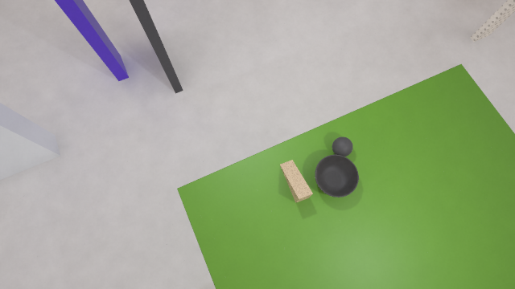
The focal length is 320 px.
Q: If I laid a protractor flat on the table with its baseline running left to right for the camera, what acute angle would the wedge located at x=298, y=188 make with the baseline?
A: 69 deg
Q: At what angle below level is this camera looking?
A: 71 deg
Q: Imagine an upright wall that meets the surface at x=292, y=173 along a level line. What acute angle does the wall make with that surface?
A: 60 deg
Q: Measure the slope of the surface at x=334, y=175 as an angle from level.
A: 1 deg
